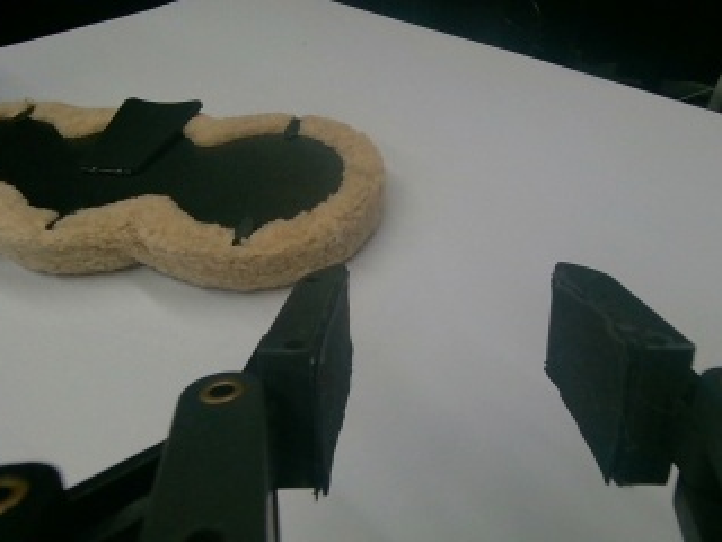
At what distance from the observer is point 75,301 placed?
24.7cm

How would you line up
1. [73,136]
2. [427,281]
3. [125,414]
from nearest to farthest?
[125,414]
[427,281]
[73,136]

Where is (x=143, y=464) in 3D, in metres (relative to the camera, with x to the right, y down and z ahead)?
(-0.028, 0.025, 0.067)

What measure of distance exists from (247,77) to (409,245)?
0.826ft

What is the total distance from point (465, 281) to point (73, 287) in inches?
7.58

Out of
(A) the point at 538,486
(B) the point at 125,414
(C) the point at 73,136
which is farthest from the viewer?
(C) the point at 73,136

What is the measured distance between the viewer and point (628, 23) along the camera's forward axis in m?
1.774

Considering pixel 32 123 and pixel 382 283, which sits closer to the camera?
pixel 382 283

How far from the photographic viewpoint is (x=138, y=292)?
9.80 inches

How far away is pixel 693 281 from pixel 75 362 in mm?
286

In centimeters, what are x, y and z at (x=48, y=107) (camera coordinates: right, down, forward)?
(-20.0, -10.5, 33.4)

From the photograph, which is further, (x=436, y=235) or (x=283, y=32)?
(x=283, y=32)

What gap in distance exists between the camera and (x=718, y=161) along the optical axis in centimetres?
29.5

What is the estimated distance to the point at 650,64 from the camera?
1.830 metres

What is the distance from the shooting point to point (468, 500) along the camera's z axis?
6.46 inches

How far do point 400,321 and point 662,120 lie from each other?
0.266 meters

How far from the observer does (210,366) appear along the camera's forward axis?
21.3 centimetres

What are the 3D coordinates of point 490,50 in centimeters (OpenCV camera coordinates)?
(12.0, -20.3, 44.2)

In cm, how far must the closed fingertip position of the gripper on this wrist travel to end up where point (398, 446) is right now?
9.0

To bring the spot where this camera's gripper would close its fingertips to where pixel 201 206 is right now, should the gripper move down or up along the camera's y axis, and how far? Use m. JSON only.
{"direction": "up", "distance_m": 0.038}

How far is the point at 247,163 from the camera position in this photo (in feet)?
0.900

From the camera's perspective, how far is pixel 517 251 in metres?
0.248

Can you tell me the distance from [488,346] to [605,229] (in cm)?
10.8

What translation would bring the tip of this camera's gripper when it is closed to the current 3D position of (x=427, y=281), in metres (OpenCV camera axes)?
(0.013, -0.001, 0.127)

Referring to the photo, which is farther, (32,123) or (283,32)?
(283,32)

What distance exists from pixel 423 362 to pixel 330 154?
0.434ft

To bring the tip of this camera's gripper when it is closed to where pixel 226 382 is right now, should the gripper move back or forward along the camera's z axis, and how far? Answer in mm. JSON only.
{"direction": "back", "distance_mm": 40}
